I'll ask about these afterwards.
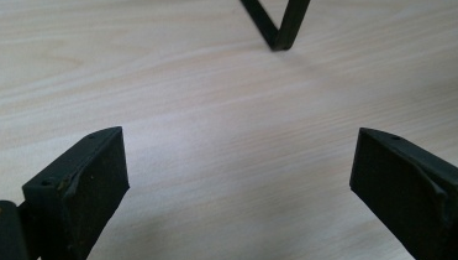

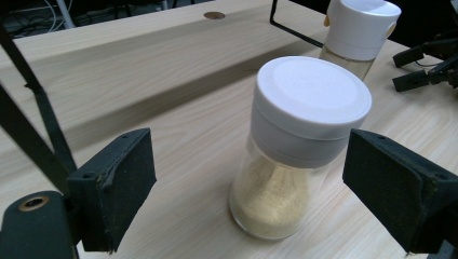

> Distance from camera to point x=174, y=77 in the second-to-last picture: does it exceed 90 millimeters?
Yes.
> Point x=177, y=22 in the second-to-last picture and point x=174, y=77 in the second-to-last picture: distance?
56 millimeters.
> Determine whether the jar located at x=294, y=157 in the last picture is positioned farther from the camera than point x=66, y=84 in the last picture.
No.
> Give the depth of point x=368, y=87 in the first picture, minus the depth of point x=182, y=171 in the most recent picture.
-39 millimeters.
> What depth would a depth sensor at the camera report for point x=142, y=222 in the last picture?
191 millimeters.
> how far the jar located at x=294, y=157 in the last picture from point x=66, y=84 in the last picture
323 millimeters.
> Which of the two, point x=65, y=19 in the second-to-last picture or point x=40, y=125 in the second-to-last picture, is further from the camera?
Point x=65, y=19 in the second-to-last picture.
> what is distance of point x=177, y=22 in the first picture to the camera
205 millimeters.
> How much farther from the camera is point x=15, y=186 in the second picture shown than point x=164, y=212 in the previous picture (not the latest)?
77 millimeters.
